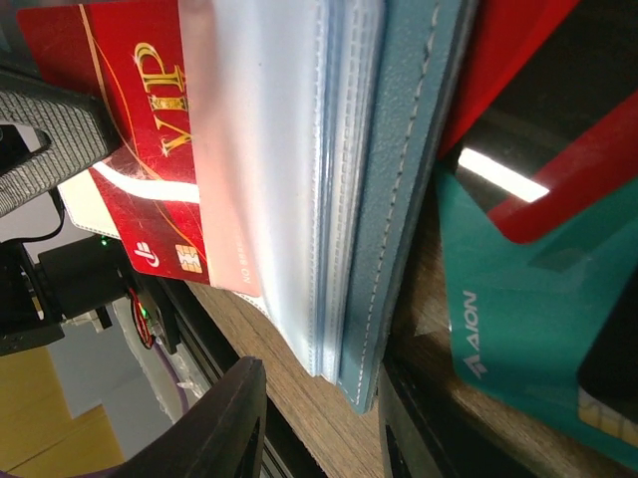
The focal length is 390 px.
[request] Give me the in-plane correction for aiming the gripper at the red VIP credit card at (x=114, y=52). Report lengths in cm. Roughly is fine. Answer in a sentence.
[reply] The move is 5 centimeters left and 7 centimeters up.
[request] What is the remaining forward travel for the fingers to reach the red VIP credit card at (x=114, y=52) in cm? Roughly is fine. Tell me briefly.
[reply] About 3 centimeters.
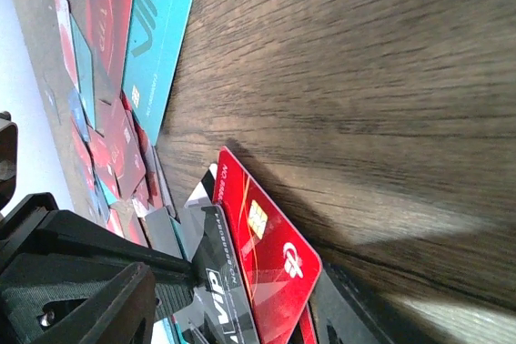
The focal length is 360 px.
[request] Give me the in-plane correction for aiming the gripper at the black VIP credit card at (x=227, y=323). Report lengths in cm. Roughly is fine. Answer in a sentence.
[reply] The move is 0 centimeters left and 6 centimeters down.
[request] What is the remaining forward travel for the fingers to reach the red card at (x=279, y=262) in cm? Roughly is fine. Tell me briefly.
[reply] About 1 centimeter.
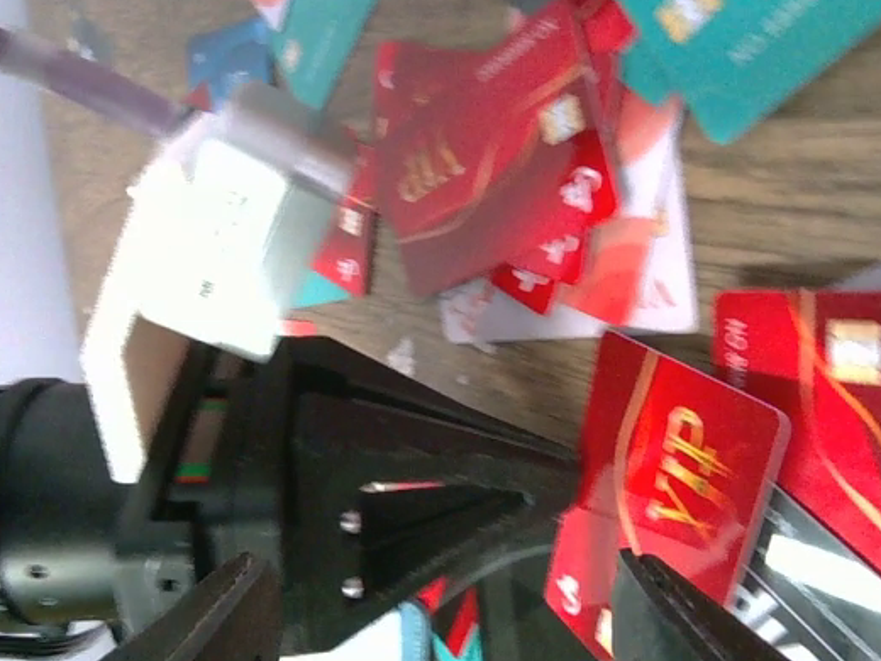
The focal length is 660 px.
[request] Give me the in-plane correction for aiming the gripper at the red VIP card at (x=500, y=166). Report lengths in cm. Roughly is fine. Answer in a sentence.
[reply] The move is 1 centimeter right and 4 centimeters up.
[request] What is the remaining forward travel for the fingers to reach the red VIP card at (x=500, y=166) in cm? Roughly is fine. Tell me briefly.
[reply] About 11 centimeters.
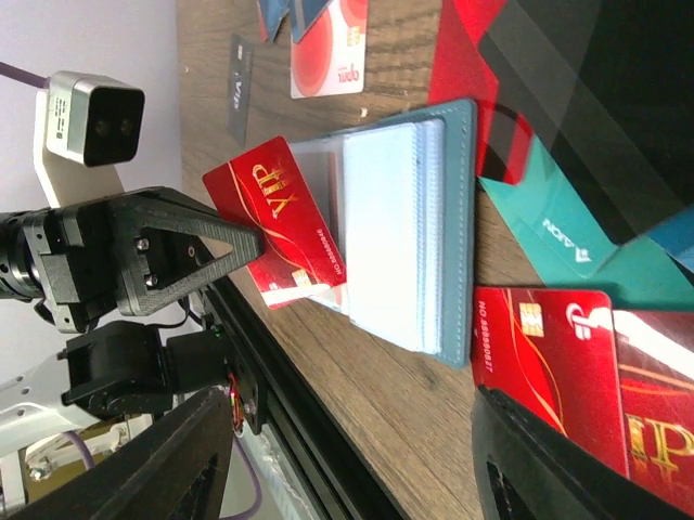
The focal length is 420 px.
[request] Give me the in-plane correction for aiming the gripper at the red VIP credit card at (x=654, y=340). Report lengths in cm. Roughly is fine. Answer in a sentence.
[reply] The move is 8 centimeters right and 1 centimeter up.
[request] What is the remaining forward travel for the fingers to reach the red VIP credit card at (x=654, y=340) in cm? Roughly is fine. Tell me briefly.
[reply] About 2 centimeters.
